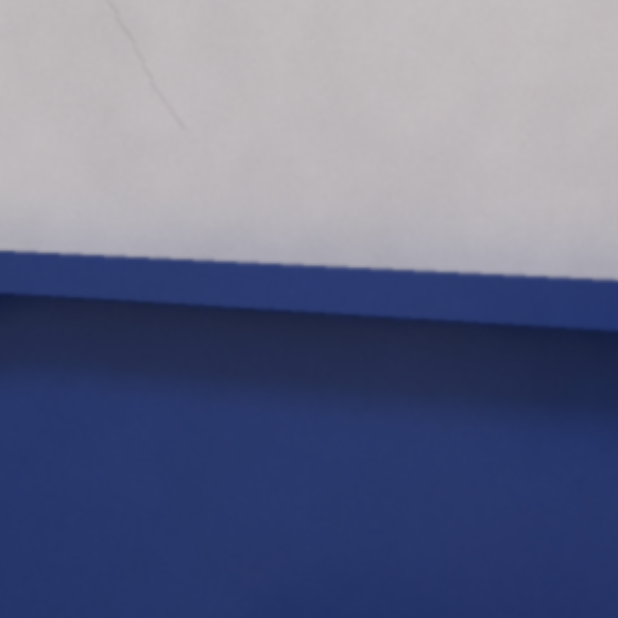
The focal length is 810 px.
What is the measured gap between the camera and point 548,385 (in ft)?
0.426

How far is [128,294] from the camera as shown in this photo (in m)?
0.148

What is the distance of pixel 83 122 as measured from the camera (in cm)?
16.8

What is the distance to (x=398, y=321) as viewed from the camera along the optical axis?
140 millimetres

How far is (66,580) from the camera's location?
0.160m

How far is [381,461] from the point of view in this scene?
13.9 centimetres
